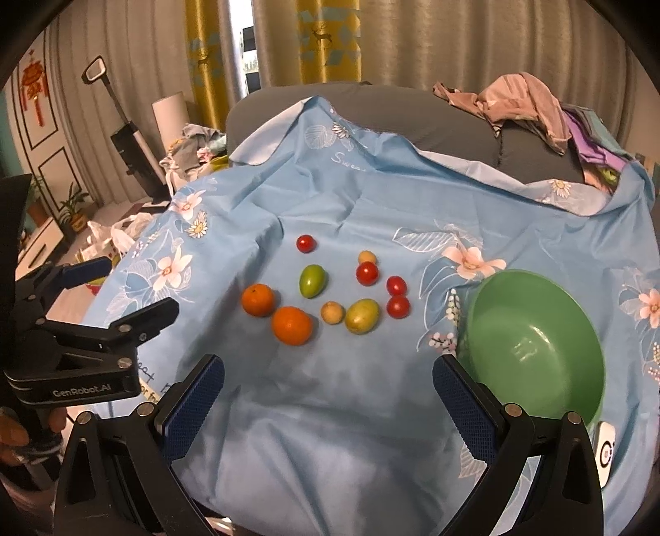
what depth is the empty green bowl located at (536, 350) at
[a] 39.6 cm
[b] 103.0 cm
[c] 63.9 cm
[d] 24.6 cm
d
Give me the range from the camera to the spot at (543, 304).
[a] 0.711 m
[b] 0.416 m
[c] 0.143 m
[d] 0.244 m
d
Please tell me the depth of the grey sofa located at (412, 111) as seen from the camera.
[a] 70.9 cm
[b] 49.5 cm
b
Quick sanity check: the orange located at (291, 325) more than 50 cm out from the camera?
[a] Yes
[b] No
b
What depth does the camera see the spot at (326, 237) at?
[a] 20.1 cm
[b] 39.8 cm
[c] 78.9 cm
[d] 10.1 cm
b
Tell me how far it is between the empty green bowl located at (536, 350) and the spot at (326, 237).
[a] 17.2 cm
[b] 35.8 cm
b
